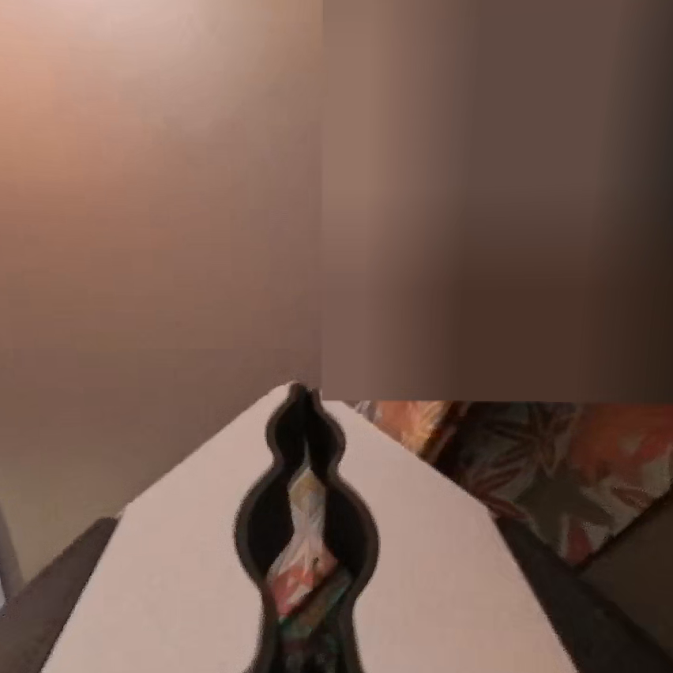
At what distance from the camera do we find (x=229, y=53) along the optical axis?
21.5 centimetres

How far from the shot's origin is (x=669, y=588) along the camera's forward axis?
0.330 feet

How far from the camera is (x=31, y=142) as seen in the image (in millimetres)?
277

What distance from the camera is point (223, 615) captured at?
0.074 m
